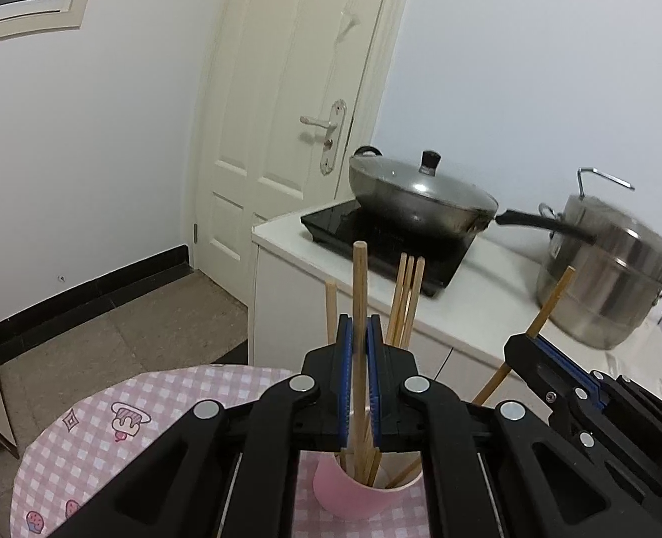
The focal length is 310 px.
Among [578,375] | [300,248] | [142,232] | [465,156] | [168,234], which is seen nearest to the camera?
[578,375]

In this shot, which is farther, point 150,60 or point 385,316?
point 150,60

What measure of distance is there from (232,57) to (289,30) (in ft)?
1.123

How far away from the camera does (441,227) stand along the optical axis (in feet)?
1.651

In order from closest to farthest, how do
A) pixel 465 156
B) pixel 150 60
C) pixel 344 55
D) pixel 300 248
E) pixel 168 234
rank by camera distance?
pixel 300 248 → pixel 465 156 → pixel 344 55 → pixel 150 60 → pixel 168 234

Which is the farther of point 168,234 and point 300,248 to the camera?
point 168,234

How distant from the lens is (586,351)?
40.1cm

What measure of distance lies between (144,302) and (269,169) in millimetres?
939

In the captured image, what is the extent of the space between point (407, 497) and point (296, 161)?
104.8cm

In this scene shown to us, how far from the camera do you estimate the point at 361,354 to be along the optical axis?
118mm

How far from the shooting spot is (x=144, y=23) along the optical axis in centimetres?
83.1

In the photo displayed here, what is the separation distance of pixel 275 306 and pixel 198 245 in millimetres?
1230

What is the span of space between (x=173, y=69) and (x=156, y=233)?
2.796 ft

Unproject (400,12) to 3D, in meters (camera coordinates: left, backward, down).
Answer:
(-0.186, -0.662, -0.751)

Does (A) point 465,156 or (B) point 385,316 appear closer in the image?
(B) point 385,316

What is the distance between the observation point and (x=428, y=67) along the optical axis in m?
0.696

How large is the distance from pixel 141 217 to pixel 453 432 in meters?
1.670

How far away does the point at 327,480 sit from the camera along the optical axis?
0.210 meters

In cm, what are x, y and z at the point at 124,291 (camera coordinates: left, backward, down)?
(110.3, -138.2, 13.8)

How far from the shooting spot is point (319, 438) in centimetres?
7.0

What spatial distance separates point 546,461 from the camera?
48mm

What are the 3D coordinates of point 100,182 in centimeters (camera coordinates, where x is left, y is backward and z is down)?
(106.7, -108.1, -36.1)

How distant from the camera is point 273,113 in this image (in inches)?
41.56
